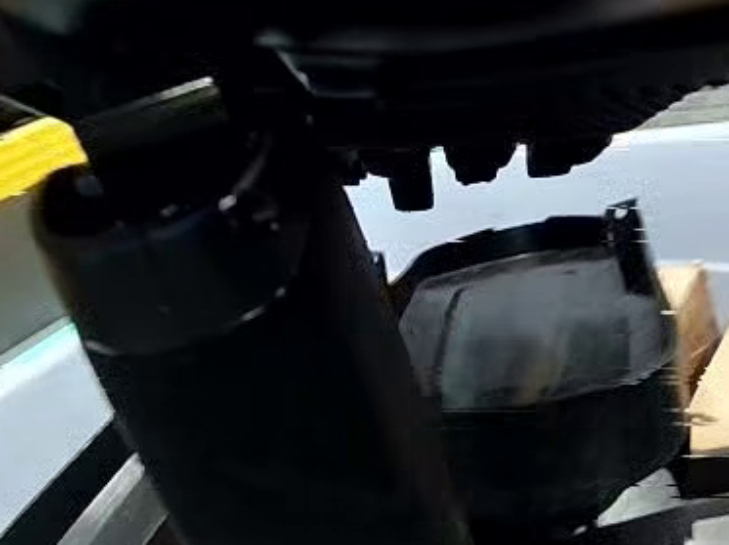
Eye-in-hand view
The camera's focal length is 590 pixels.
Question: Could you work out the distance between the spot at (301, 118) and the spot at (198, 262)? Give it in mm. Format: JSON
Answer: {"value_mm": 19}

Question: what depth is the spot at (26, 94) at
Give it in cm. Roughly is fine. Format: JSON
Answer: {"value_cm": 7}

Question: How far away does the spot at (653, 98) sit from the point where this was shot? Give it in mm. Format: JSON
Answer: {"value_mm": 66}

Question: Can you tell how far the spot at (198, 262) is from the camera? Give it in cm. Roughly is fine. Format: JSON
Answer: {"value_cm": 6}

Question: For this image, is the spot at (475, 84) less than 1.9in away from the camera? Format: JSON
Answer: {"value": false}

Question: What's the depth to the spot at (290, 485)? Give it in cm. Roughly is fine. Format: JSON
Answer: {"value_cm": 7}

